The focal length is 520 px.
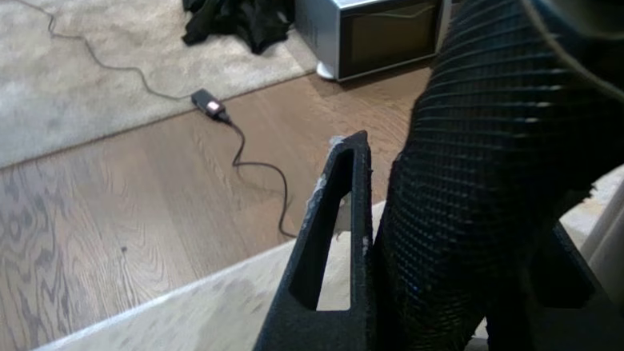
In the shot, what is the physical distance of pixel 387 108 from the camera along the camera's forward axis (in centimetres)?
157.2

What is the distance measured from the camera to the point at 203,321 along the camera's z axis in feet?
0.71

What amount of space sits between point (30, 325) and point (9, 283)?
0.12 meters

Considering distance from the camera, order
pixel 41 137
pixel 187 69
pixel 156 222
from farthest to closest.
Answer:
pixel 187 69, pixel 41 137, pixel 156 222

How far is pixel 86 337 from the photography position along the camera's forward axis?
0.725ft

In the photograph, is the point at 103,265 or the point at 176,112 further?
the point at 176,112

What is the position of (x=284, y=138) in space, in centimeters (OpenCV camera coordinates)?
(-7.6, -10.6, 148.6)

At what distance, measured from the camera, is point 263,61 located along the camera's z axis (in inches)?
67.50

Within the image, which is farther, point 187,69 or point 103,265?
point 187,69

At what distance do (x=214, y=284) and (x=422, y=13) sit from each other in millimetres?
1525

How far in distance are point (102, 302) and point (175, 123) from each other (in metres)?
0.56

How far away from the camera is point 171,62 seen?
5.587 feet

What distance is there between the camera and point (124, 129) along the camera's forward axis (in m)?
1.51

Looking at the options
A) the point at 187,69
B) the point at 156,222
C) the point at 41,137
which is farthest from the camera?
the point at 187,69

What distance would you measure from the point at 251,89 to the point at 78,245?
26.07 inches

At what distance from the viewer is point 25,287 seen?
1.20 metres

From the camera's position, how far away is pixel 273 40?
177.2 centimetres

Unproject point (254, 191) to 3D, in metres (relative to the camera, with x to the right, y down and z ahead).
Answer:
(-0.146, 0.041, 1.365)

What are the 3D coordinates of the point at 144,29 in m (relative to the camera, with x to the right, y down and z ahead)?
(-0.567, -0.499, 1.821)

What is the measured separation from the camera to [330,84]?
164.1cm

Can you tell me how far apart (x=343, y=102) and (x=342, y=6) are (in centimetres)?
28.7

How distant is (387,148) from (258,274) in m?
1.25

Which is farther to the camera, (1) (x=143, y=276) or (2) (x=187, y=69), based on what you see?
(2) (x=187, y=69)
